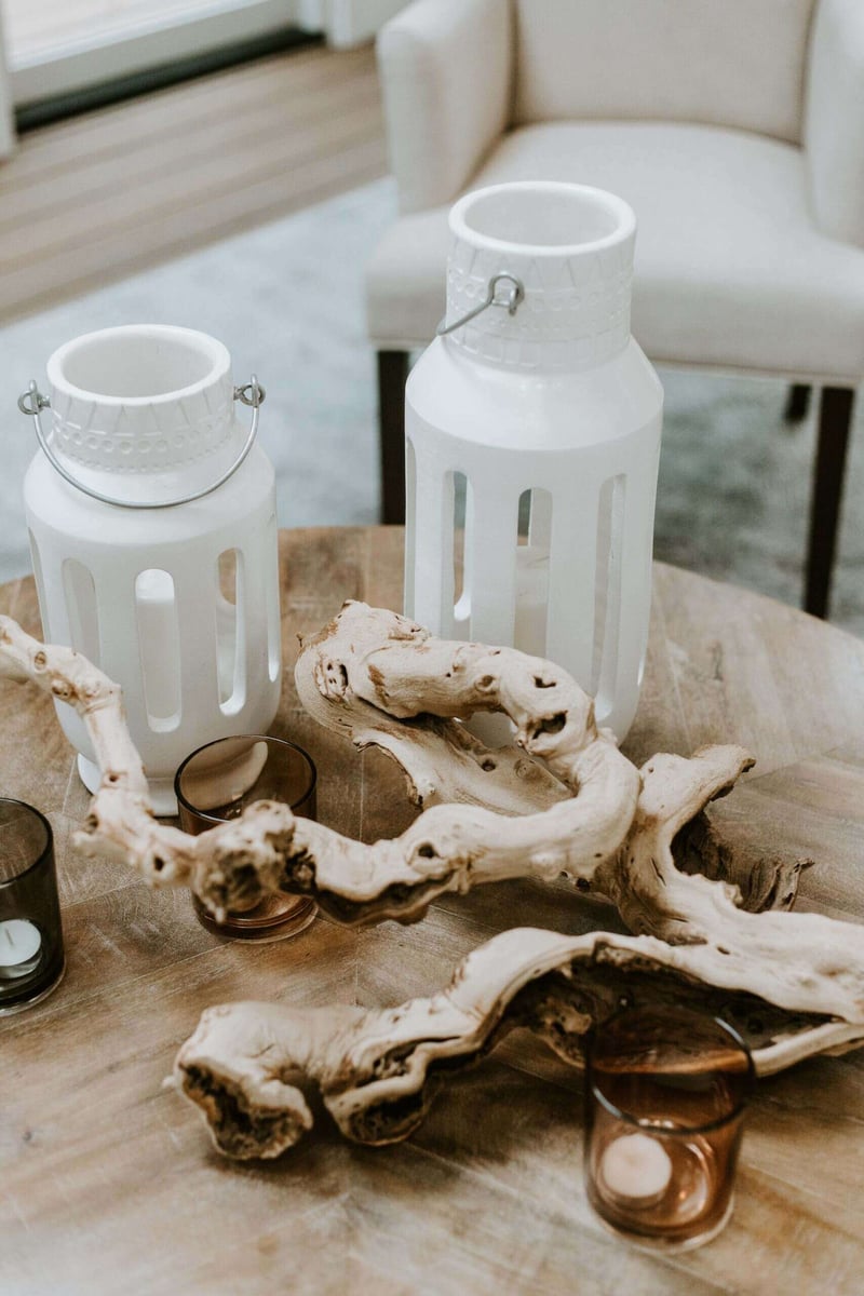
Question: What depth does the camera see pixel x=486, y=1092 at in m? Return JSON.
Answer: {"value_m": 1.27}

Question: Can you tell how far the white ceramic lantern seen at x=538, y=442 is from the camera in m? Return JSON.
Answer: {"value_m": 1.36}

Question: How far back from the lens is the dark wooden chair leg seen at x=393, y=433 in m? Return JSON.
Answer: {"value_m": 2.40}

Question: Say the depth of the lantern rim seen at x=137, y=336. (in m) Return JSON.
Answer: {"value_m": 1.43}

